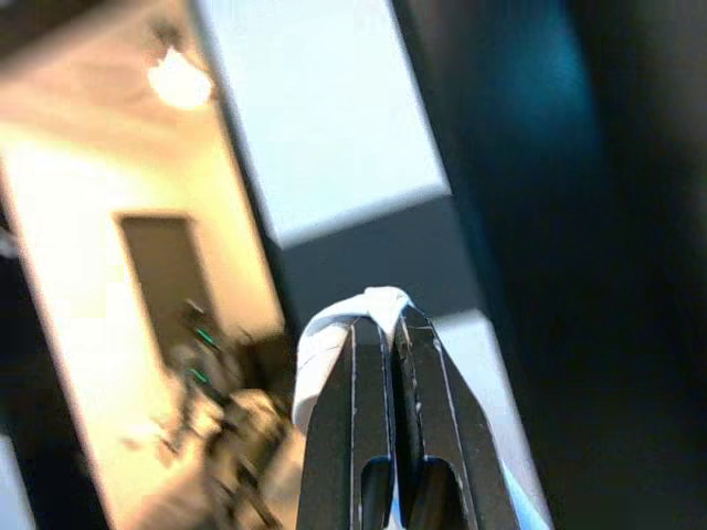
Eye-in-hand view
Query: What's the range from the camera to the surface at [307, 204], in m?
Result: Depth: 0.808 metres.
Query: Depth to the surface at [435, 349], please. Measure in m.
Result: 0.084 metres, roughly.
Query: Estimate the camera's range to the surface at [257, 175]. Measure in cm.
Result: Depth: 82.0 centimetres.
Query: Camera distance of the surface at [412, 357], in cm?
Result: The camera is 8.2 centimetres from the surface at [412, 357].
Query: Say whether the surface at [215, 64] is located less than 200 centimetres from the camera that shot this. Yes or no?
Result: Yes.
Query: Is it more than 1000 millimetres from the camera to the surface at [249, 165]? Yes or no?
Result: No.
